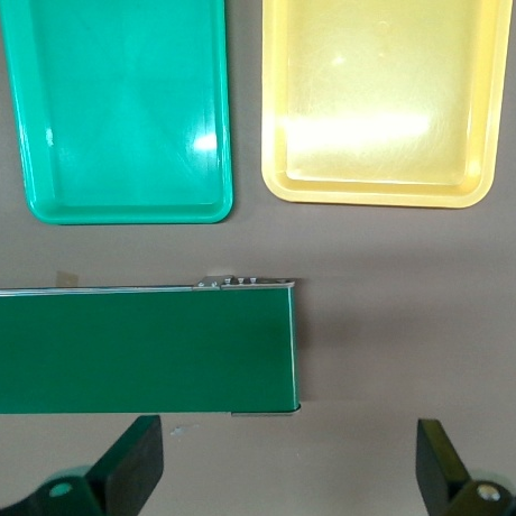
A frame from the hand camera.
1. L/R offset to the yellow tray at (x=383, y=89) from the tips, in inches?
The lateral move that lines the hand up with the yellow tray at (x=383, y=89) is 3 inches to the right.
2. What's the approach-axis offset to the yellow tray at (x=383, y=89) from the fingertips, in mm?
Projected onto the approach axis, the distance from the fingertips to the yellow tray at (x=383, y=89) comes to 366 millimeters.
